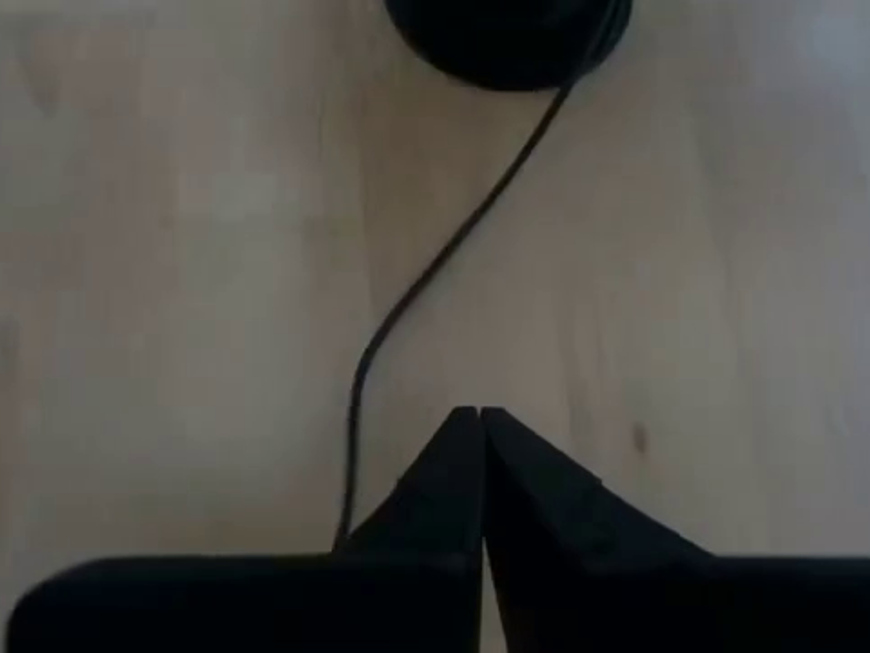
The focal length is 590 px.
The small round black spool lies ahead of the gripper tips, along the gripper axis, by 0.06 metres.
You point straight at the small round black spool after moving 0.01 metres to the right and 0.07 metres up.
